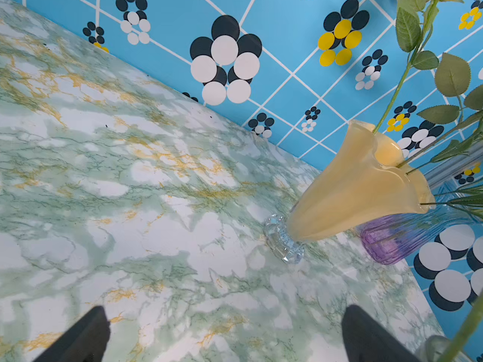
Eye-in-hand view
sideways alignment to the vase at (360, 190) (cm; count right as positive):
18.0
distance from camera to the vase at (360, 190) (cm):
32.6
